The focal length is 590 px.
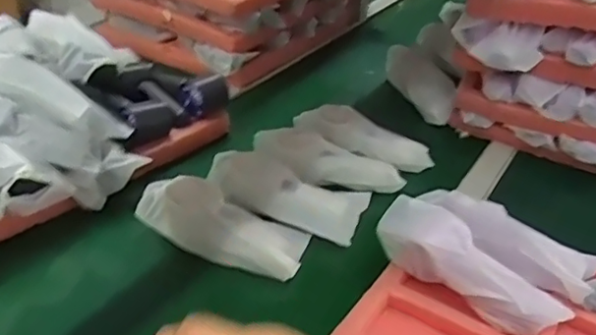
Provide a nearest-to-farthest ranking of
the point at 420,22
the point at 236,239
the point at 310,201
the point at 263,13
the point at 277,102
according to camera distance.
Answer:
the point at 236,239 < the point at 310,201 < the point at 263,13 < the point at 277,102 < the point at 420,22

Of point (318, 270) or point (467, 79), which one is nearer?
point (318, 270)

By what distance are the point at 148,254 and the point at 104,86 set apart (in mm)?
260

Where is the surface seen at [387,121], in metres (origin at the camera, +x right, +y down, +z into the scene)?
(0.162, -0.082, 1.041)

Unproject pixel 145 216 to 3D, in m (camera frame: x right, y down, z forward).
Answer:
(-0.174, 0.057, 0.682)

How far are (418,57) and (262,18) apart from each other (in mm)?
278

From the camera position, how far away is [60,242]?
2.366 ft

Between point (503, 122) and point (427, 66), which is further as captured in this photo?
point (427, 66)

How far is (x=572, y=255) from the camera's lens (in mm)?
593

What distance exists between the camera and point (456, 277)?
1.846 feet

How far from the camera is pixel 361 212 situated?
0.698 metres

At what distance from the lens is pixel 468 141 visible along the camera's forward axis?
3.095 feet

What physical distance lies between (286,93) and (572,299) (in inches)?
26.74

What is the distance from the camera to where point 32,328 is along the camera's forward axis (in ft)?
2.304

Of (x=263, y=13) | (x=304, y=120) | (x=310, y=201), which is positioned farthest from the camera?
(x=263, y=13)

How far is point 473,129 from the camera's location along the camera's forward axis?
89.4cm

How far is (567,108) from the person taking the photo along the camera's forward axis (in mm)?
786

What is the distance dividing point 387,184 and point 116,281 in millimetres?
367

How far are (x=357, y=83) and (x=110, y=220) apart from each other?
1.751 ft

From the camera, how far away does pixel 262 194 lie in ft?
2.311

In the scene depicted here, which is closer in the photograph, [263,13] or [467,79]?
[467,79]

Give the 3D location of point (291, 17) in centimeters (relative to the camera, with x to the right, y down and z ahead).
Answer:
(-0.9, -26.8, 106.6)

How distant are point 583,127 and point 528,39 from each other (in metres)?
0.145
